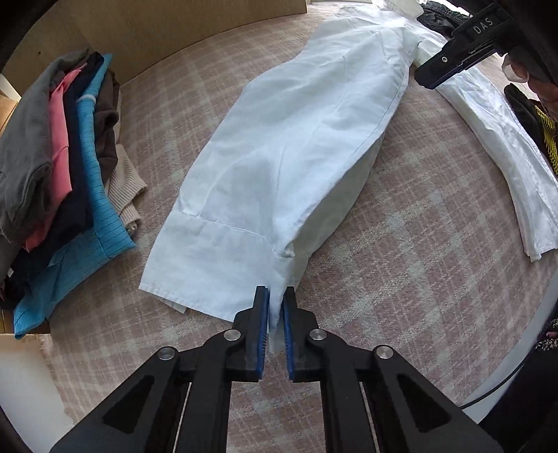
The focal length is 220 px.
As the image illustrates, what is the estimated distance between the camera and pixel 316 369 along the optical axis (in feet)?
0.207

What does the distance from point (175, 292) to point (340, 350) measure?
0.364ft

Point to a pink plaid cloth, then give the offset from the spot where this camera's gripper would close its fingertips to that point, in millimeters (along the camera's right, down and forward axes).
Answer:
(401, 261), offset (82, -18, -8)

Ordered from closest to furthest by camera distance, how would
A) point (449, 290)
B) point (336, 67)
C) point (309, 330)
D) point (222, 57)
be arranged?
1. point (309, 330)
2. point (449, 290)
3. point (336, 67)
4. point (222, 57)

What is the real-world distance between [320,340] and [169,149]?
19.2cm

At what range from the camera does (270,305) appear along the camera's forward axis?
0.359 ft

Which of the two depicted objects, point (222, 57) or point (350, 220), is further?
point (222, 57)

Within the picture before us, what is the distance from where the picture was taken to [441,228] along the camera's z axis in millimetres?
123

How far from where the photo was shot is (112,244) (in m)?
0.126

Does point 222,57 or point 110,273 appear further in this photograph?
point 222,57

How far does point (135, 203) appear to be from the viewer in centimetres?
16.0

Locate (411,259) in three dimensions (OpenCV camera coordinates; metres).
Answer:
(0.090, 0.016, 0.122)

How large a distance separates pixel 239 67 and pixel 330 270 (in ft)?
0.780

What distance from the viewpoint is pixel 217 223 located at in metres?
0.136

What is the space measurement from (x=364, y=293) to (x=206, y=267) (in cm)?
10.2

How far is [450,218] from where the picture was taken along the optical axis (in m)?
0.123

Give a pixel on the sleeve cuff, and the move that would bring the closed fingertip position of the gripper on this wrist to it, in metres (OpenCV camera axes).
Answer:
[213, 265], offset (-0.040, -0.016, 0.002)

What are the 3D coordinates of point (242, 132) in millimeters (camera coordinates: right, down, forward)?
(-26, -80, 151)

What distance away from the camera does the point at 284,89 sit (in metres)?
0.149
